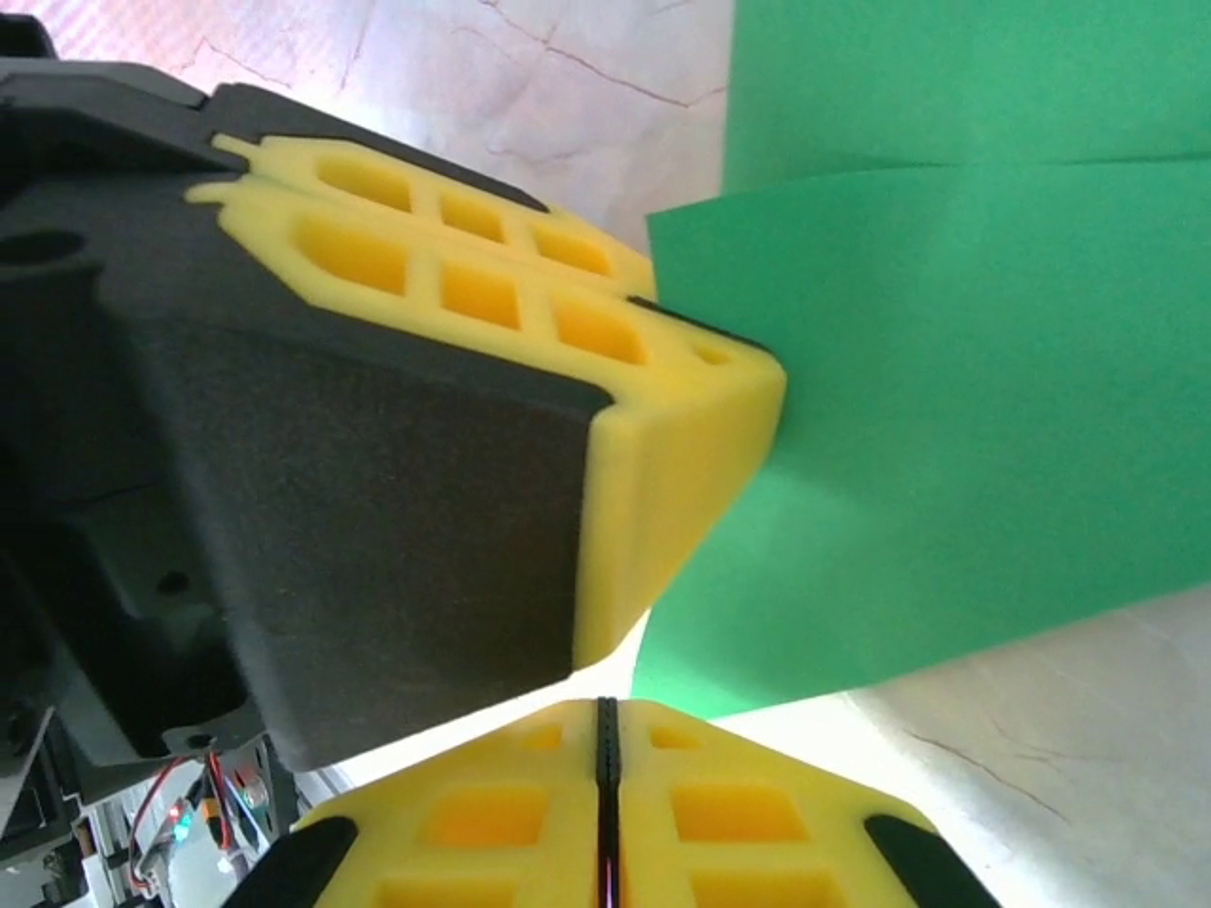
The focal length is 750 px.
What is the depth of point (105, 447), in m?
0.058
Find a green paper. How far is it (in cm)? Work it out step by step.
Location: (986, 477)
Endpoints: (923, 169), (923, 664)
Size in pixels = 664 - 169 = 495 px
Actual size: about 5.6 cm
Distance = focal length * actual size / size in pixels = 750 * 5.6 / 495 = 8.5 cm
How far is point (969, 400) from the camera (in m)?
0.078
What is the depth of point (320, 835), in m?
0.060
